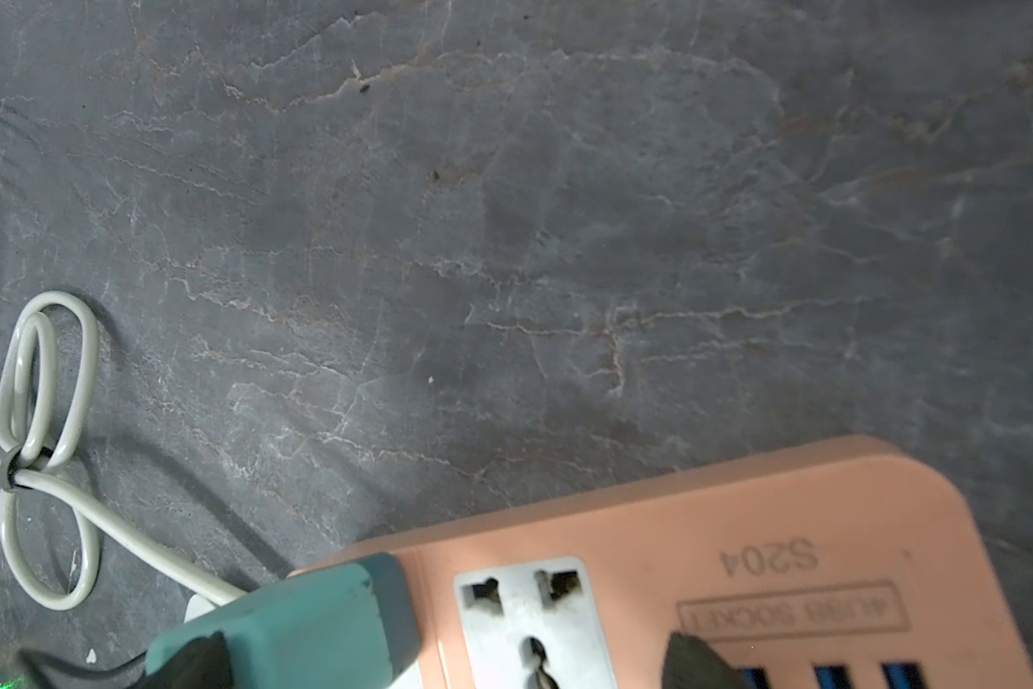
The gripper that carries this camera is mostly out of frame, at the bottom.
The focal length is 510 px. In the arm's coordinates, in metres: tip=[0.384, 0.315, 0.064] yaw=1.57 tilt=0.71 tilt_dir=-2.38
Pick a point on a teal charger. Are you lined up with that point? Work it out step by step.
Teal charger: pixel (317, 660)
Going straight down, the gripper lands at: (508, 612)
Error right in the picture ≈ -0.028 m
Error up in the picture ≈ -0.004 m
Picture right, in the arm's axes = (cos(yaw), sin(yaw)) = (cos(1.57), sin(1.57)) = (0.001, 1.000)
Picture up, in the arm's axes = (-sin(yaw), cos(yaw)) = (-1.000, 0.001)
Move = error right · picture right + error up · picture up = -0.028 · (0.001, 1.000) + (-0.004) · (-1.000, 0.001) = (0.004, -0.028) m
New position = tip + move = (0.384, 0.315) + (0.004, -0.028) = (0.388, 0.287) m
Distance to move = √(0.004² + (-0.028)²) = 0.028 m
Lined up (within 0.02 m)? 0.028 ≥ 0.02, so no
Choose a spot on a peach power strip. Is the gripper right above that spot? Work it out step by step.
Peach power strip: pixel (602, 538)
Going straight down, the gripper lands at: (508, 612)
Error right in the picture ≈ 0.021 m
Error up in the picture ≈ 0.019 m
Picture right, in the arm's axes = (cos(yaw), sin(yaw)) = (cos(1.57), sin(1.57)) = (0.001, 1.000)
Picture up, in the arm's axes = (-sin(yaw), cos(yaw)) = (-1.000, 0.001)
Move = error right · picture right + error up · picture up = 0.021 · (0.001, 1.000) + 0.019 · (-1.000, 0.001) = (-0.019, 0.021) m
New position = tip + move = (0.384, 0.315) + (-0.019, 0.021) = (0.365, 0.336) m
Distance to move = √((-0.019)² + 0.021²) = 0.028 m
Lined up (within 0.02 m)? 0.028 ≥ 0.02, so no
